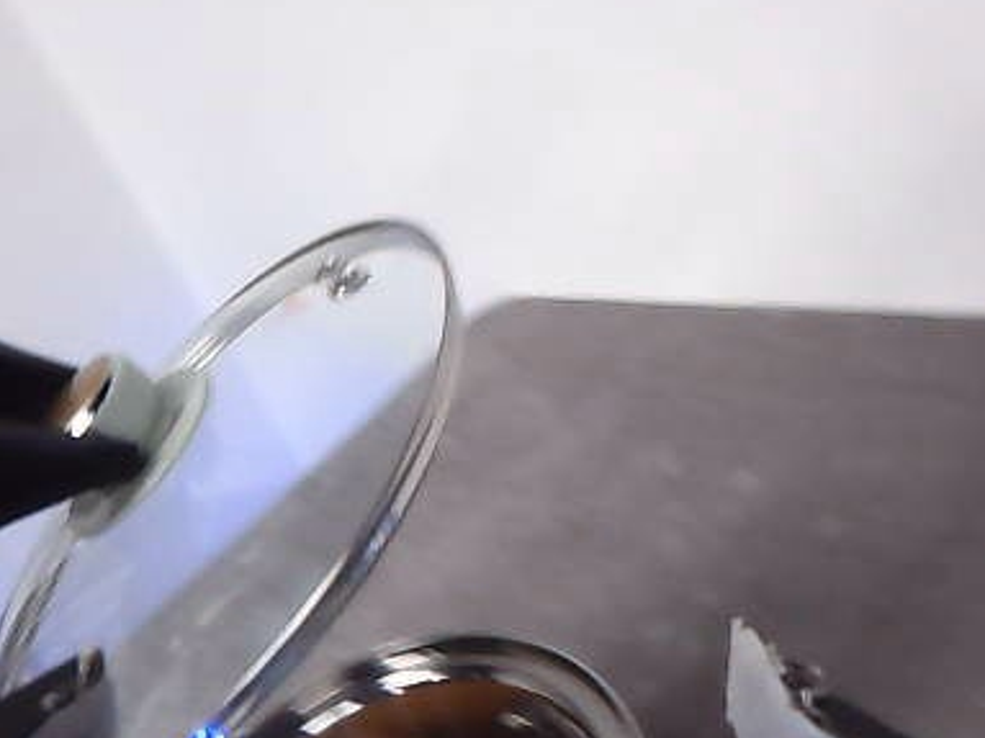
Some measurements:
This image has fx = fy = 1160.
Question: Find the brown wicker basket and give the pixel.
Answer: not found

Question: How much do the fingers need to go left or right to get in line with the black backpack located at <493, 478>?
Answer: no black backpack in view

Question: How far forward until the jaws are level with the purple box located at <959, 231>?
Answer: not in the image

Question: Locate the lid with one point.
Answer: <279, 461>

